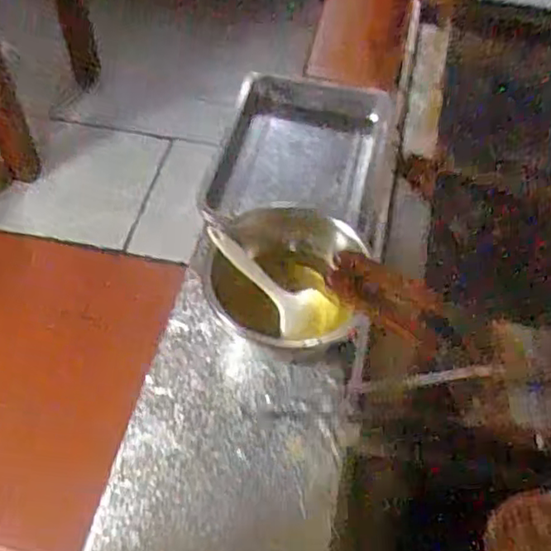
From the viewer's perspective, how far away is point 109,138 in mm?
2036

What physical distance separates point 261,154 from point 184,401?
1.570 ft

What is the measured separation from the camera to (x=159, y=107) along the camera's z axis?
1837mm

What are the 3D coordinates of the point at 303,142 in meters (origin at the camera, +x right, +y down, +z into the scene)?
(0.045, -0.214, 1.015)

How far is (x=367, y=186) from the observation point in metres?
1.053

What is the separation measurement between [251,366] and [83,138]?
1.496 metres

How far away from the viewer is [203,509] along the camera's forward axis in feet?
2.321

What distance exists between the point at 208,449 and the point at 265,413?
0.082 metres

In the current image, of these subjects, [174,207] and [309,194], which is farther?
[174,207]

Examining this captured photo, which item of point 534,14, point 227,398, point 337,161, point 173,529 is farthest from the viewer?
point 337,161

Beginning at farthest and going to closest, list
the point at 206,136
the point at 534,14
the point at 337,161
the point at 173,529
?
the point at 206,136 > the point at 337,161 > the point at 534,14 > the point at 173,529

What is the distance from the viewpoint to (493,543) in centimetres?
56.8

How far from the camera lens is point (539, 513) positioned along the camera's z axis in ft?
1.818

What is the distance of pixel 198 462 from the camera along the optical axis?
0.733 m

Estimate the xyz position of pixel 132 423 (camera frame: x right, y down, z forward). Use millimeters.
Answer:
(-173, 179, 758)

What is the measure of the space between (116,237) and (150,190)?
0.624 ft

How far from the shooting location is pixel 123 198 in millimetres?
1984

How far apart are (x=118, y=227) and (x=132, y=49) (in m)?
0.603

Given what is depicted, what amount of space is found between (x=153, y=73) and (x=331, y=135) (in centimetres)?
86.5

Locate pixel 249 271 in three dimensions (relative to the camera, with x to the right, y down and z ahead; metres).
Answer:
(-0.034, -0.005, 0.818)

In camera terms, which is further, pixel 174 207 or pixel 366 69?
pixel 174 207

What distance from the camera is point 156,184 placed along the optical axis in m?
2.077
